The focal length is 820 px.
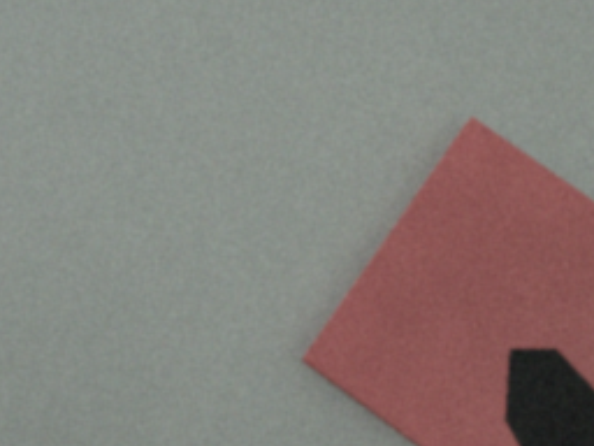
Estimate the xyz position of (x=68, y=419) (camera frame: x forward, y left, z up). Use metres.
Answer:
(0.266, 0.074, -0.063)

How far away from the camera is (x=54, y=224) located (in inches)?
11.05

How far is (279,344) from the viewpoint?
0.919ft

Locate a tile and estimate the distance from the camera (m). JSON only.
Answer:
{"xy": [497, 291], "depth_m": 0.286}

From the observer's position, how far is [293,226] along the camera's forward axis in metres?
0.291

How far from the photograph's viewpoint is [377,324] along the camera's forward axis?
27.8 centimetres

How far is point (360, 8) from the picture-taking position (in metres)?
0.315

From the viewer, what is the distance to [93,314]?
275 millimetres

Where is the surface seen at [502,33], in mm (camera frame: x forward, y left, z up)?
(320, -80, 74)

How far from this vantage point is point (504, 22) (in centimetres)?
32.1

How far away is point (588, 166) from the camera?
31.0cm
